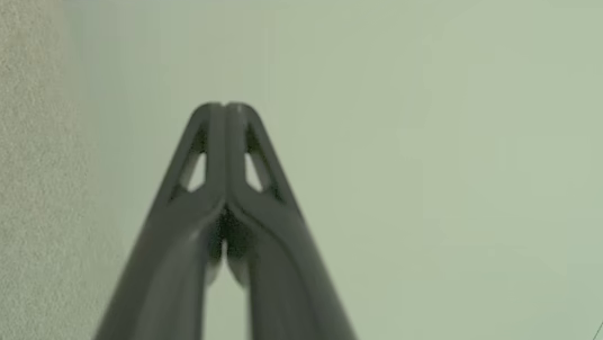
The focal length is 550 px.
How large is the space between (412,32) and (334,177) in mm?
292

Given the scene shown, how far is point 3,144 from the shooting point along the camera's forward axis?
290mm

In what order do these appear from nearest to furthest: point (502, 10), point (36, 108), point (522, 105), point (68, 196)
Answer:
1. point (36, 108)
2. point (68, 196)
3. point (502, 10)
4. point (522, 105)

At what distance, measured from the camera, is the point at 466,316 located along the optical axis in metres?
1.260

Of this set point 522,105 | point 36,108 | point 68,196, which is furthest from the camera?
point 522,105

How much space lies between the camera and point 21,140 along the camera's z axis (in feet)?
1.034

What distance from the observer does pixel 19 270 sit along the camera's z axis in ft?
1.037

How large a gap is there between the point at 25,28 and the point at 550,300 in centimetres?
118.6

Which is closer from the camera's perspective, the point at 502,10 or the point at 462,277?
the point at 502,10

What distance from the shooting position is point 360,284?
117.5cm

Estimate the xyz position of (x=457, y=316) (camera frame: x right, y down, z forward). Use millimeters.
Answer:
(319, 300, 1258)

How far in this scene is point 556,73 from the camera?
0.877 meters

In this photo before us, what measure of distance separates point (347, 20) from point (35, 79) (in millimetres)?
531

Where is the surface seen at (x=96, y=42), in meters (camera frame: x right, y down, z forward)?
(-0.301, -0.188, 0.761)

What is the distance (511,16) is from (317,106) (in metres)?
0.302

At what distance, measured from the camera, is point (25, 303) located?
32.4 centimetres

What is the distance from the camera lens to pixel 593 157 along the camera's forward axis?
0.991 m

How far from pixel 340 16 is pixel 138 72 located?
312 mm

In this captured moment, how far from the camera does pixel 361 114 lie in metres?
0.895

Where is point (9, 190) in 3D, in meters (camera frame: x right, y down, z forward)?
(-0.167, 0.014, 0.298)

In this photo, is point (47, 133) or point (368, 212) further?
point (368, 212)

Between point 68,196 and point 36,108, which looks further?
point 68,196

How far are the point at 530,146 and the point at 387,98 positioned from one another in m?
0.264
